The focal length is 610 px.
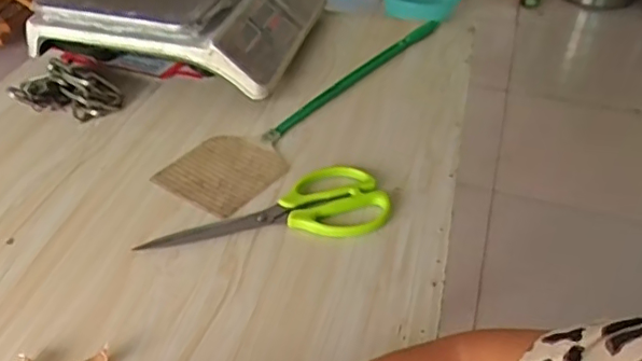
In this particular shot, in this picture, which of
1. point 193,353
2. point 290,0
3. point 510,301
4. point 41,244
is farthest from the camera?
point 510,301

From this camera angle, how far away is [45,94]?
0.720 m

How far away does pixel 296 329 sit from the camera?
502 mm

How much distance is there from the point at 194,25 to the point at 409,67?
10.75 inches

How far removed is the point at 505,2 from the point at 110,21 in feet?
6.959

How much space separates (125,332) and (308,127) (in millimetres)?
330

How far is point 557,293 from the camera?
177.3 centimetres

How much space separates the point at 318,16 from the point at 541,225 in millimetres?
1062

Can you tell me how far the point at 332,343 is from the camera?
19.45 inches

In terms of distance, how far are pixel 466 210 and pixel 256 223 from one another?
4.109 feet

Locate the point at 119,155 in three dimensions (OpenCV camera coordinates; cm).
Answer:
(-22.9, -2.8, 67.9)

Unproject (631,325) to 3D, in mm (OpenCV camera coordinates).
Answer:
(164, 78, 339)

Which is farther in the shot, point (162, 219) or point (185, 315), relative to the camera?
point (162, 219)

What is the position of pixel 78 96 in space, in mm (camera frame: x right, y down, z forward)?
(-290, -101, 715)

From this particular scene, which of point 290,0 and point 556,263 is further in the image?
point 556,263

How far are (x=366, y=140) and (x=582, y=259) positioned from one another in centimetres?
126.6

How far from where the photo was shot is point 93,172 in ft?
2.102

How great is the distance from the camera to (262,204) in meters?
0.609

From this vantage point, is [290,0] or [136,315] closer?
[136,315]

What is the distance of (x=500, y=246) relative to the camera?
171.1 cm

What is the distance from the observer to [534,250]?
5.716ft

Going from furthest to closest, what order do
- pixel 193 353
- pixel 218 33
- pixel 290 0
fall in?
pixel 290 0
pixel 218 33
pixel 193 353

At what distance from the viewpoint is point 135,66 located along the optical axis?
83.4 centimetres
